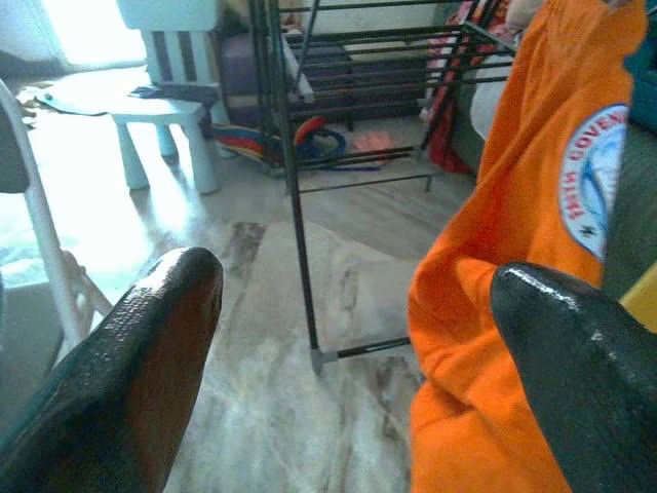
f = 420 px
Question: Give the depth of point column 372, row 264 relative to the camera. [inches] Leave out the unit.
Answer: 44.8

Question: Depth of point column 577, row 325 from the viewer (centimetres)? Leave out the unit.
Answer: 7.0

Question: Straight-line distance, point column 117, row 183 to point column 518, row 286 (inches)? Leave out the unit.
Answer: 61.4

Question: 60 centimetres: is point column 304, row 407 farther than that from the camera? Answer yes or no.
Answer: Yes.

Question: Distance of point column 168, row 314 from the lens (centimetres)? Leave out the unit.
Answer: 7.1

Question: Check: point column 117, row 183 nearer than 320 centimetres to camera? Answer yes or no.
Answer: Yes.

